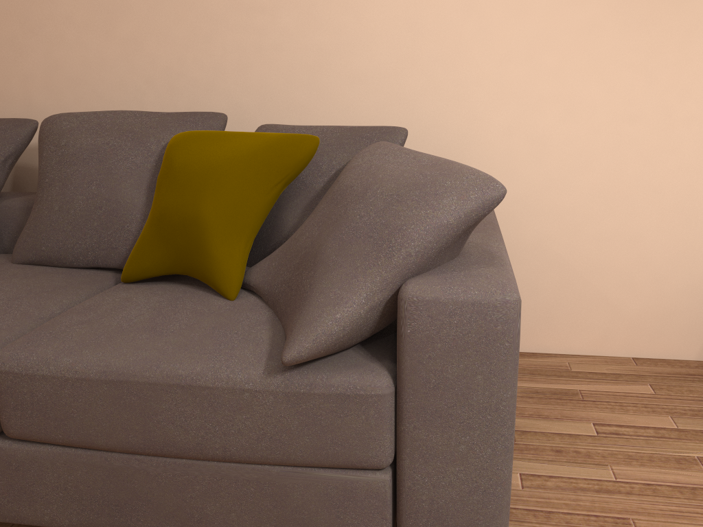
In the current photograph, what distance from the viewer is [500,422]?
4.36 ft

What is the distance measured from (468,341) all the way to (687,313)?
5.89 feet

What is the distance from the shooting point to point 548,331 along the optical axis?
9.00ft

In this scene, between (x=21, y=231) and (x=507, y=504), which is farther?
(x=21, y=231)

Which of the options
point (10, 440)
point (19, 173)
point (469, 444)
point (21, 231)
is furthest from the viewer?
point (19, 173)

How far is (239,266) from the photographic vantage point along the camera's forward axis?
1.79 m

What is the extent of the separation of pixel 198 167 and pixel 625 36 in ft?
5.66

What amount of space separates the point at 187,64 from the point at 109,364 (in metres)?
1.67

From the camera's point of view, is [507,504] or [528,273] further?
[528,273]

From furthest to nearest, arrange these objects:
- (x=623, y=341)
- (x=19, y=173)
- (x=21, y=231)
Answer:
(x=19, y=173) > (x=623, y=341) > (x=21, y=231)

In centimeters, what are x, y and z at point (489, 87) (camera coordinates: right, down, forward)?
(57, -73, 251)

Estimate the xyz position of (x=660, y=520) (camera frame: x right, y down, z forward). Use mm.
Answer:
(857, 712, 1686)

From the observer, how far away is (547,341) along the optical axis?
2757 millimetres

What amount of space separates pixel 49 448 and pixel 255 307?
63 cm

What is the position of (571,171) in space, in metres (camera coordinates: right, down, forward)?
(0.92, -0.39, 2.54)

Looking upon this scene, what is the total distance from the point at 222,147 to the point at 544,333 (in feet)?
5.46

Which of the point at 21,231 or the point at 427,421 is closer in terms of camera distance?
the point at 427,421

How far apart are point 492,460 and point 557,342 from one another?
1.53 meters

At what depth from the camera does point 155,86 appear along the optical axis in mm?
2739

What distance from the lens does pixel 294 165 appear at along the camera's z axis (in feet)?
5.96

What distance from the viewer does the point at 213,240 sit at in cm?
179

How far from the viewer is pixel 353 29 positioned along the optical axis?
2.54 metres

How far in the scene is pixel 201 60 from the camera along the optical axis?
105 inches
